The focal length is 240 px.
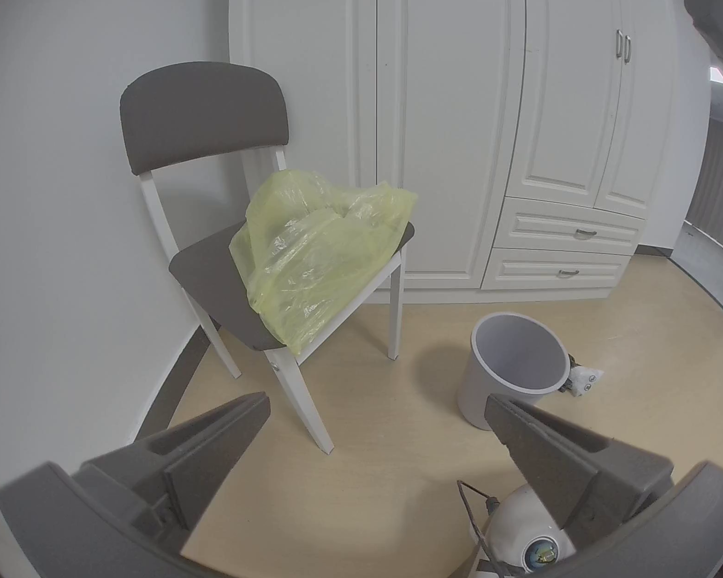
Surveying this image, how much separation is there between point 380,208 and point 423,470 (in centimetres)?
57.9

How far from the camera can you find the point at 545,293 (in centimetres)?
85.8

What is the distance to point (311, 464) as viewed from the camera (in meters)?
0.486

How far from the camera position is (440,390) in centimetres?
62.9

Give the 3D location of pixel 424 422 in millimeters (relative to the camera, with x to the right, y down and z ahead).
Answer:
(158, 346, 558)

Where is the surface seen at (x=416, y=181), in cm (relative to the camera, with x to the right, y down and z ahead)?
(15.6, -30.7, 63.5)

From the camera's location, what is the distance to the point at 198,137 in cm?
36.5

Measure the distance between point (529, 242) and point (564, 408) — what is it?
0.559m

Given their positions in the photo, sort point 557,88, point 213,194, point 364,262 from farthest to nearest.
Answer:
point 213,194
point 557,88
point 364,262

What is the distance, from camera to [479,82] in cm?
44.6

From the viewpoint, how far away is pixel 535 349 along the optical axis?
502 mm

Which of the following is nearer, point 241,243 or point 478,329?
point 241,243

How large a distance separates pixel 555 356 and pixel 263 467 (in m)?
0.733

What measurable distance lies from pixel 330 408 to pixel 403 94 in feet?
2.770

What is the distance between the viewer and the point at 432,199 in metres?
0.662

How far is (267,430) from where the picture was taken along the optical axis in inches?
21.90

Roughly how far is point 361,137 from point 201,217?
589mm

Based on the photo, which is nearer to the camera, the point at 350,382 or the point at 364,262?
the point at 364,262

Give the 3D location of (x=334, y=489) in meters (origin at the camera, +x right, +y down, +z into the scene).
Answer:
(-0.066, 0.447, 0.440)

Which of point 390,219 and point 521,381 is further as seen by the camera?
point 521,381

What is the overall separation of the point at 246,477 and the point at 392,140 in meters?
0.923

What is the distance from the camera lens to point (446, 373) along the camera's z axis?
672mm

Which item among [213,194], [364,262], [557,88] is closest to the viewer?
[364,262]
